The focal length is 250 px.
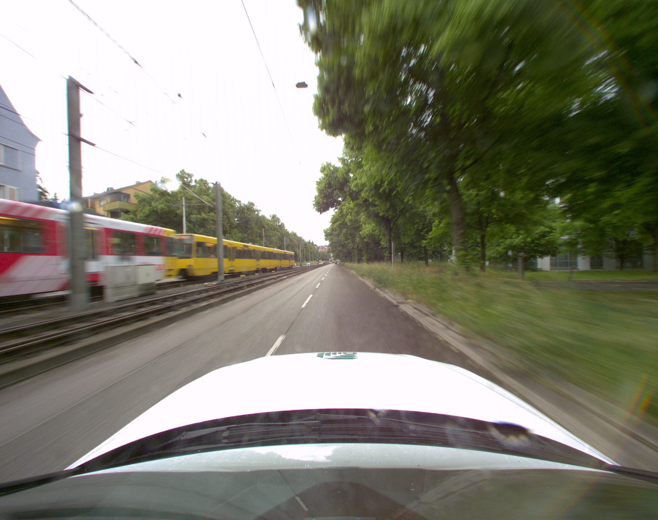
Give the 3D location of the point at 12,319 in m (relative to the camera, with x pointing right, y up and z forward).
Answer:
(-8.89, -1.66, 6.82)

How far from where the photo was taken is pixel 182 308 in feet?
25.6

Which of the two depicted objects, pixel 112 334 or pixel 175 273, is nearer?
pixel 112 334

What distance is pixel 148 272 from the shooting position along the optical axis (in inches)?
442

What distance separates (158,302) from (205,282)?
10235mm

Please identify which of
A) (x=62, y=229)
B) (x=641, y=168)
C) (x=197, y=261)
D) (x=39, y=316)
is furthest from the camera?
(x=197, y=261)

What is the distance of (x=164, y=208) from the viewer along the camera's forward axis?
124 feet

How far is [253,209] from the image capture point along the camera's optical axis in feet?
207

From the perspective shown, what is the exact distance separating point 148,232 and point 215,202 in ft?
16.8

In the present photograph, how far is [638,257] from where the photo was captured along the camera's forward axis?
1212 inches

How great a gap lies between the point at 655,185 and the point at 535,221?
9857 millimetres

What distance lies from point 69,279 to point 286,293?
817 cm

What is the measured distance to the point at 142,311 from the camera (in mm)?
7703

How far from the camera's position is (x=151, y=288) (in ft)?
37.0

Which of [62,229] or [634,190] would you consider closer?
[634,190]

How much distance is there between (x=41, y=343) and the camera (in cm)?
429

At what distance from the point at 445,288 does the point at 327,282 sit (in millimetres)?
11643

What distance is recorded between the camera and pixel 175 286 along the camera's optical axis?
15.3m

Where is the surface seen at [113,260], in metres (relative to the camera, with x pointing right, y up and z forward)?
(-10.16, -0.11, 11.35)

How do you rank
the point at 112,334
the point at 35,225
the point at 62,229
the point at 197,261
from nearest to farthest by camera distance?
the point at 112,334 < the point at 35,225 < the point at 62,229 < the point at 197,261

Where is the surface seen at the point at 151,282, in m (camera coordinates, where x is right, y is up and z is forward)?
(-8.40, -1.12, 11.38)

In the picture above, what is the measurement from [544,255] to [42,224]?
124ft

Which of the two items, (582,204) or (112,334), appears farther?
(582,204)
